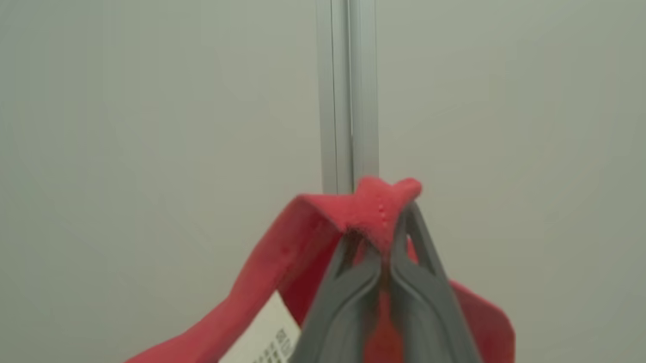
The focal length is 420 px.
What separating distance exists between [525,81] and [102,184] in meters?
0.57

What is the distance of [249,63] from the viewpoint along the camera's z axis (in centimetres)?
53.4

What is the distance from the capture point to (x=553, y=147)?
0.43 meters

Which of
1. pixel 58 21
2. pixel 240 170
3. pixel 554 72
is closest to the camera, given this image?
pixel 554 72

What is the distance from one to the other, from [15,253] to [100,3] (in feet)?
1.29

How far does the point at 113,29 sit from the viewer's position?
1.932 feet

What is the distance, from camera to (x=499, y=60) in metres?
0.44

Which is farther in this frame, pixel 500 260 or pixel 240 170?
pixel 240 170

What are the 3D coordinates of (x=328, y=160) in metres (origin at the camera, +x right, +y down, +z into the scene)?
(0.007, -0.025, 0.521)

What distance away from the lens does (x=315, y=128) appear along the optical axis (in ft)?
1.70

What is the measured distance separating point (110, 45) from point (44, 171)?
0.21 metres

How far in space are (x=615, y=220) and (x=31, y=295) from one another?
31.54 inches

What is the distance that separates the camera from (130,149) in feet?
1.98

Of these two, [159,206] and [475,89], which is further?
[159,206]

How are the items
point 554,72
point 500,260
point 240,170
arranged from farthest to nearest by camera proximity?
1. point 240,170
2. point 500,260
3. point 554,72

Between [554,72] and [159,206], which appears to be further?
[159,206]

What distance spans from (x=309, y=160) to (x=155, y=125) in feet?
0.71

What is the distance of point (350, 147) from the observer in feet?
1.68

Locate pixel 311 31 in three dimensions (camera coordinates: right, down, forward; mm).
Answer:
(-14, -179, 504)

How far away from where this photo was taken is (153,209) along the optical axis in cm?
60.5

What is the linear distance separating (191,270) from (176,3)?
0.35 meters

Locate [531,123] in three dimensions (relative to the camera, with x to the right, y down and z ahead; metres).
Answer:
(0.226, -0.063, 0.433)

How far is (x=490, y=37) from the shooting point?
1.437 ft
